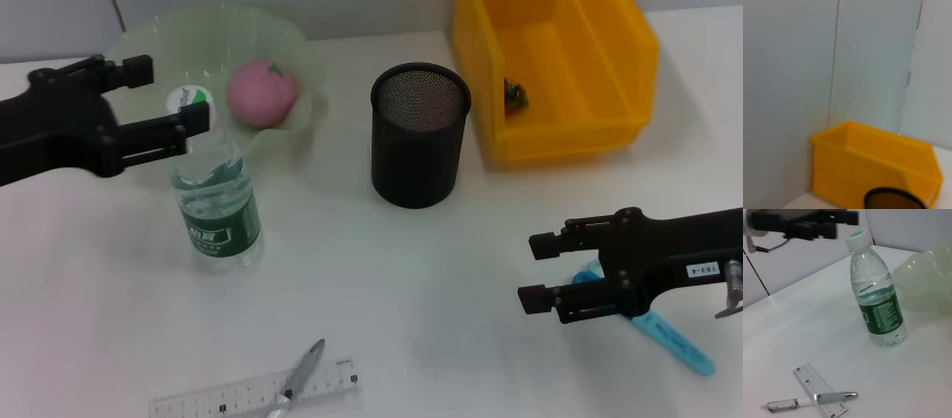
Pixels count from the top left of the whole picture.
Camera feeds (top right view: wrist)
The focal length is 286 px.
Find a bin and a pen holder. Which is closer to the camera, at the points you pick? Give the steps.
Bin: at (876, 167), depth ≈ 46.6 cm
Pen holder: at (894, 207), depth ≈ 41.9 cm
Depths: 41.9 < 46.6
Closer: pen holder
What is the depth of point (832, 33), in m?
0.520
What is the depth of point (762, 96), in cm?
41.9
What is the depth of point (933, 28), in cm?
81.3
